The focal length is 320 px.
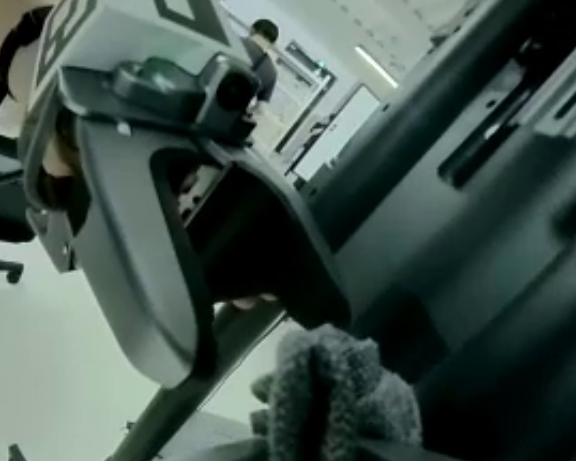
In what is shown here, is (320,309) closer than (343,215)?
Yes

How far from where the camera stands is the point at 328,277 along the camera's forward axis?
14.0 centimetres

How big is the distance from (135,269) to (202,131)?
0.088 meters

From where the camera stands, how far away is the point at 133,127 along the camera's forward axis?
0.114m

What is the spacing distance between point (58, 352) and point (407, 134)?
4.536 ft

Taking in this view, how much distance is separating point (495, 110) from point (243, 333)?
13.68 inches

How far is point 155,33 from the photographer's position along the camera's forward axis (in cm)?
11.4

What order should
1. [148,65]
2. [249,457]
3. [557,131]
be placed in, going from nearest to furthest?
[249,457], [148,65], [557,131]

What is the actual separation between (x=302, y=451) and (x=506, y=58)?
30.6 cm

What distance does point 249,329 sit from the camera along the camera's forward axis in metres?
0.295

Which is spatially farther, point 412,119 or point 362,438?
point 412,119

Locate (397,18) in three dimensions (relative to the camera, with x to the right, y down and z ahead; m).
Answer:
(1.158, -2.398, 3.225)

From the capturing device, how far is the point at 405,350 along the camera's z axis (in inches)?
8.99

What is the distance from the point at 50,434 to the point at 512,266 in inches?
50.08

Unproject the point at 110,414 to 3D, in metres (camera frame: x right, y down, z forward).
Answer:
(-0.666, 0.650, 1.001)

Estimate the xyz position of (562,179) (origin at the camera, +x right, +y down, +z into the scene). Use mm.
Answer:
(197, -43, 190)

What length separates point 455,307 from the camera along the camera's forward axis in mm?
214

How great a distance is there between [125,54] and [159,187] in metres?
0.058

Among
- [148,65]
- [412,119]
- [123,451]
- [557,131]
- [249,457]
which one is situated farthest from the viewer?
[123,451]

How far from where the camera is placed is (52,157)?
11.5cm

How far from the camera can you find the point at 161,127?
0.126m

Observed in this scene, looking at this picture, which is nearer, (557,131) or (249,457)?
(249,457)

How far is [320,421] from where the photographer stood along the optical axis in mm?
83
